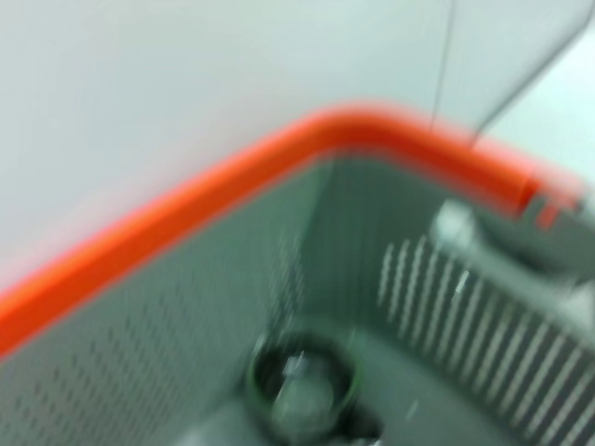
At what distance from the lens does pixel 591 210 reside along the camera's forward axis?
26.4 cm

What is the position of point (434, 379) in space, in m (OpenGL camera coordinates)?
(0.100, -0.108, -0.400)

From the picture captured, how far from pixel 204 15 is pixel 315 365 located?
0.846 feet

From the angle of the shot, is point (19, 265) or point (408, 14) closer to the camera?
point (19, 265)

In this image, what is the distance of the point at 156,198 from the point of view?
0.293 metres

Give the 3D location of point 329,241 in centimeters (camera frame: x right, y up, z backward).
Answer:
(2.5, -1.0, -36.9)

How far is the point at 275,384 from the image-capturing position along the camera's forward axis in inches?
16.12

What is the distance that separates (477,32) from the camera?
19.13 inches

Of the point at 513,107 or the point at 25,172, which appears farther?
the point at 513,107

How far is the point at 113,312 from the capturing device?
28.5cm

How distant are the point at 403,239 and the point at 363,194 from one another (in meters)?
0.037

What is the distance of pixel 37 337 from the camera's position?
259mm

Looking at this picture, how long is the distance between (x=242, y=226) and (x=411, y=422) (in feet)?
0.631

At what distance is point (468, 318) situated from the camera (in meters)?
0.346

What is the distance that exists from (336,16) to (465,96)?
9.76 inches

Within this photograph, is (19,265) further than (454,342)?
No

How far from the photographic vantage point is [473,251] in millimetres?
333

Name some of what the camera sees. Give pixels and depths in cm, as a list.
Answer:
- blurred round cup (303, 382): 41.2 cm
